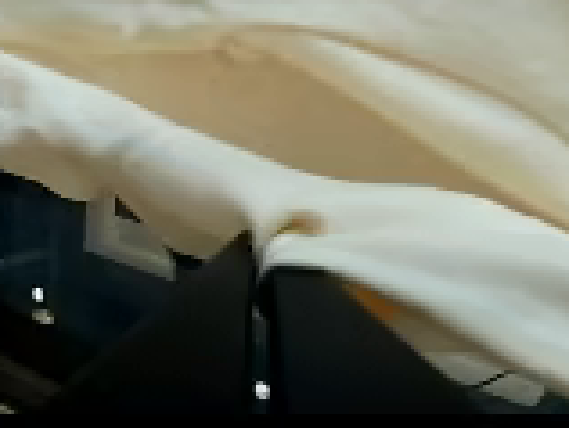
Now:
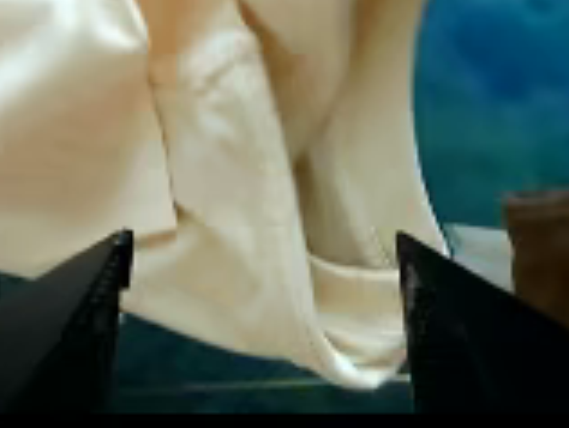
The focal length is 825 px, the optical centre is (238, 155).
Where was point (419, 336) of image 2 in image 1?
on the gripper
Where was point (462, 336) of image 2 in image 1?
on the gripper
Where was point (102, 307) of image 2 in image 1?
on the gripper
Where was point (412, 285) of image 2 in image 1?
on the gripper
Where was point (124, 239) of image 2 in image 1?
on the gripper
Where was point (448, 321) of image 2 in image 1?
on the gripper
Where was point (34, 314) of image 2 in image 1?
on the gripper
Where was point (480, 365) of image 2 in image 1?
on the gripper
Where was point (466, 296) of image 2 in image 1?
on the gripper
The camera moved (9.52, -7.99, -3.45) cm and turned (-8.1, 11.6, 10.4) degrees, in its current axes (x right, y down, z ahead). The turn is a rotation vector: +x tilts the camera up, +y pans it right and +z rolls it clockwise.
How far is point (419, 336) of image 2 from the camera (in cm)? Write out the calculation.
Match in image 1: it moves with the camera, so can't triangulate
Depth ~ 14.9 cm
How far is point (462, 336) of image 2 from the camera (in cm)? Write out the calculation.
Match in image 1: it moves with the camera, so can't triangulate
Depth ~ 12.6 cm
